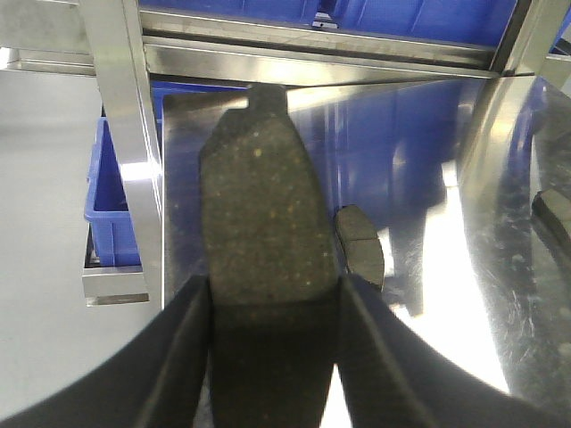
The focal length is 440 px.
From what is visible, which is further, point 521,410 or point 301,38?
point 301,38

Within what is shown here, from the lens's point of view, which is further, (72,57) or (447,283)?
(72,57)

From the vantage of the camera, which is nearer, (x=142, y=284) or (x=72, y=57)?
(x=72, y=57)

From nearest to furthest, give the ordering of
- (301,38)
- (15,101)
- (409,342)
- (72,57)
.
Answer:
(409,342)
(72,57)
(301,38)
(15,101)

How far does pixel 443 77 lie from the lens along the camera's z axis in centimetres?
70.6

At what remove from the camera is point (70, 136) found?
6.490 ft

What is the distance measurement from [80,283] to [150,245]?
726mm

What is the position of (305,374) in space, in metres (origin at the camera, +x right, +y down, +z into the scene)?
(0.008, 0.048, 0.118)

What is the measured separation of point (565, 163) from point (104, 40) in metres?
0.580

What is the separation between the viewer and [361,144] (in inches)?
21.57

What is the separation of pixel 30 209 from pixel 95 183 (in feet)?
2.903

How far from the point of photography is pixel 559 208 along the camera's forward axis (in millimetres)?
455

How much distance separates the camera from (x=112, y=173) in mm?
1004

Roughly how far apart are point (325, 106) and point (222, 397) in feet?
1.735

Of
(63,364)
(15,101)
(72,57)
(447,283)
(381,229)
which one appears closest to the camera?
(447,283)

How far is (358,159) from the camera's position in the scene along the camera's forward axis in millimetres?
524

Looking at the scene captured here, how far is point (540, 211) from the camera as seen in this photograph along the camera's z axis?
0.466 meters

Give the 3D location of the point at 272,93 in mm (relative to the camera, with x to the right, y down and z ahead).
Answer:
(0, -28, 122)

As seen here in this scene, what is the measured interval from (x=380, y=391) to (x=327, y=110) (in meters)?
0.550

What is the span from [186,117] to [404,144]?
0.921 feet

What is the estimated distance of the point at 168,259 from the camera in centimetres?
39.6

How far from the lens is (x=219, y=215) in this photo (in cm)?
11.1

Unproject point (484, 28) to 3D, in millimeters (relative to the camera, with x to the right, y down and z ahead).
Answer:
(363, -288, 760)
